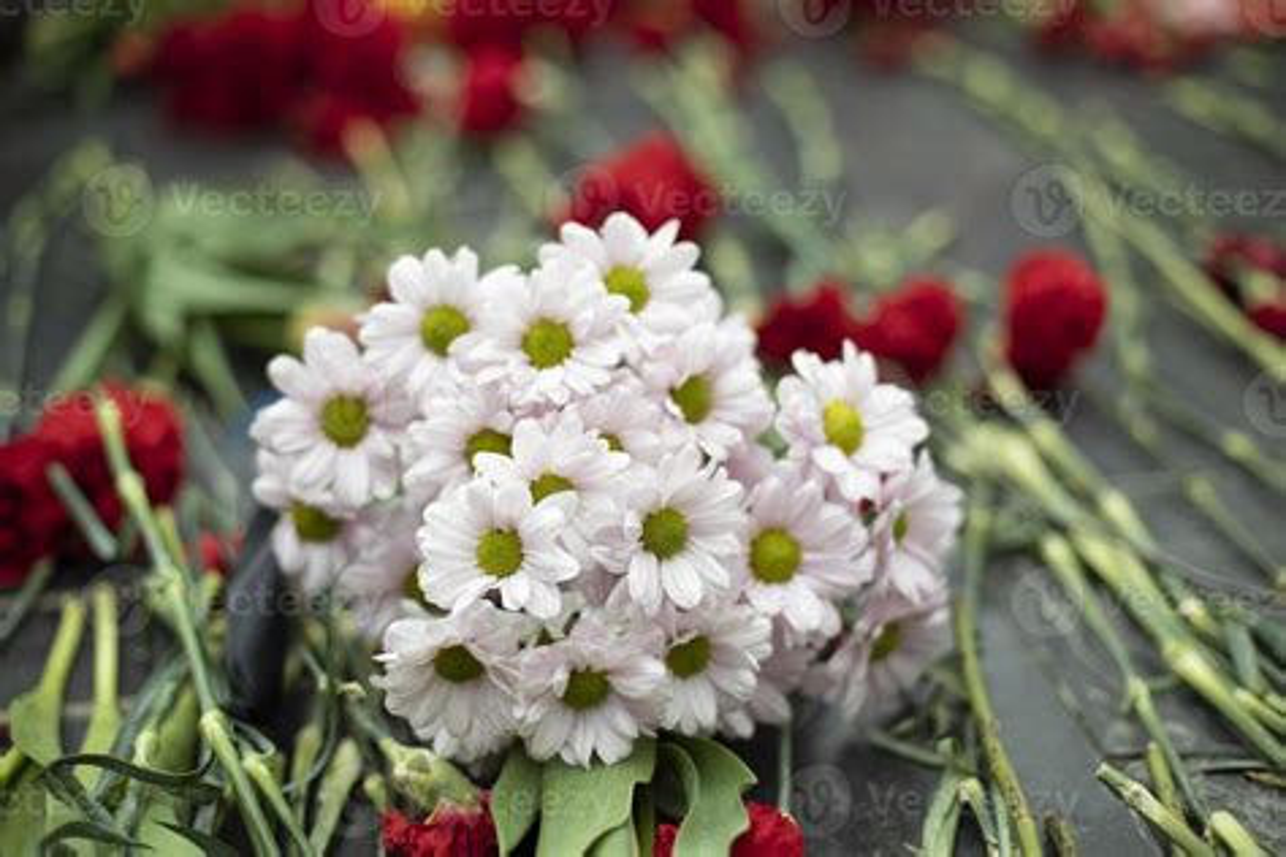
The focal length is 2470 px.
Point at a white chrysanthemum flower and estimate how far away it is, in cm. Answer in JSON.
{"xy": [332, 424], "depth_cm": 82.3}
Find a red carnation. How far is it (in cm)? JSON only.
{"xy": [139, 443], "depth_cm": 91.8}
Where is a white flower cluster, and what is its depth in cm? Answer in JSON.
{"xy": [600, 503], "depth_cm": 76.4}
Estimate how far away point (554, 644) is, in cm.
76.7
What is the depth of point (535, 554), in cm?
75.6
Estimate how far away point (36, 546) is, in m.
0.923
